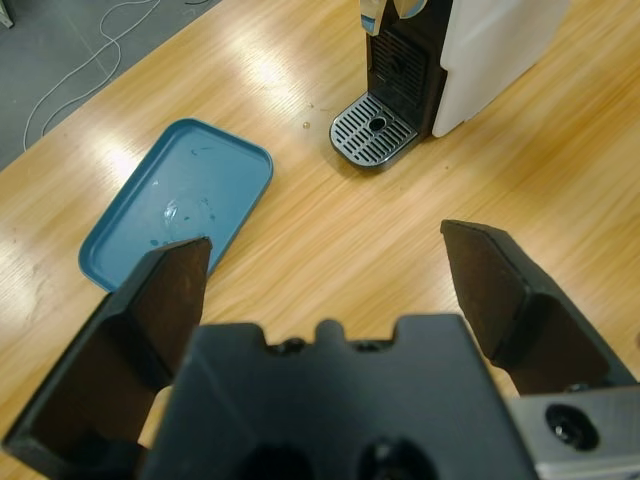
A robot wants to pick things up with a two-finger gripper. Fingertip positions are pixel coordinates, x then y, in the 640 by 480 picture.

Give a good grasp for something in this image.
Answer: [[149, 137], [161, 175]]

